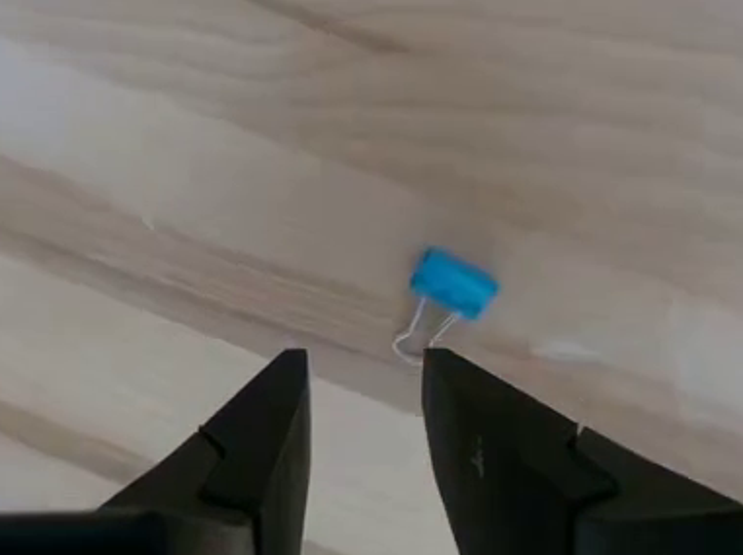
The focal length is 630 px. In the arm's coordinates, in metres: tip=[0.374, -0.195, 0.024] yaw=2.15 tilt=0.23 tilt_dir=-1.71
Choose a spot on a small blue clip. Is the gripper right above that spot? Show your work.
Small blue clip: at (455, 283)
Going straight down, the gripper lands at: (369, 341)
Error right in the image ~ 0.015 m
Error up in the image ~ 0.013 m
Image right, in the arm's axes = (cos(yaw), sin(yaw)) = (cos(2.15), sin(2.15)) = (-0.547, 0.837)
Image up, in the arm's axes = (-sin(yaw), cos(yaw)) = (-0.837, -0.547)
Move = error right * image right + error up * image up = 0.015 * (-0.547, 0.837) + 0.013 * (-0.837, -0.547) = (-0.019, 0.005) m
Target = tip + move = (0.374, -0.195) + (-0.019, 0.005) = (0.355, -0.190) m
Length of the move = sqrt((-0.019)**2 + 0.005**2) = 0.01965 m
Lined up (within 0.02 m)? 0.01965 < 0.02, so yes
